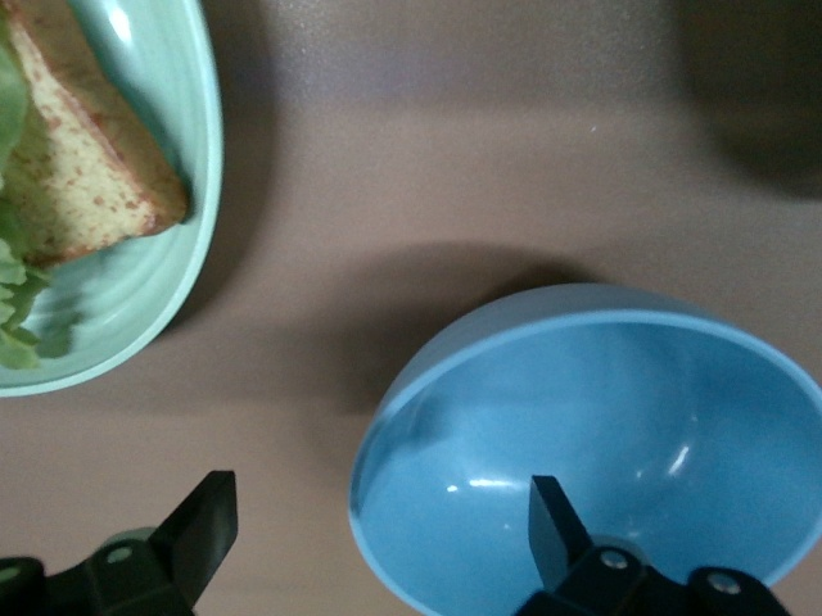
1. If you swept your gaze across the photo from one side edge to the other, which edge, right or left, should you start from to reach the green bowl at <107, 304> as early as possible?
[a] right
[b] left
b
2. If the image were rotated by four quarter turns, would the green bowl at <107, 304> sit on the left or right?
[a] right
[b] left
b
3. If the image is split into two equal columns numbered 0 and 1 from the left, which holds the blue bowl at <674, 426>, column 0 or column 1?
[a] column 1
[b] column 0
a
